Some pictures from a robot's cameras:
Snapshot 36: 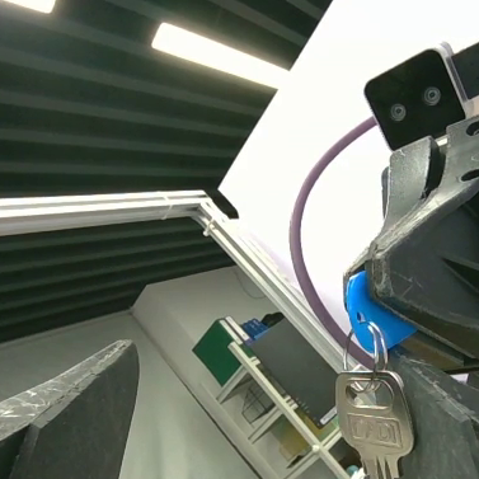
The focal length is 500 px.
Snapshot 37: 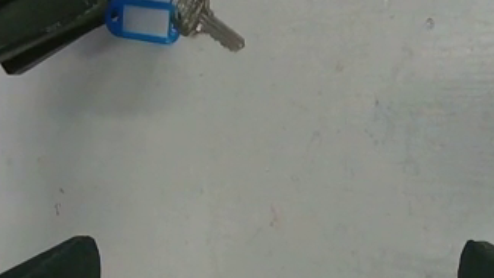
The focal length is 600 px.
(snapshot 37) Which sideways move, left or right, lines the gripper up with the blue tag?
Left.

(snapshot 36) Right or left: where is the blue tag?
Right.

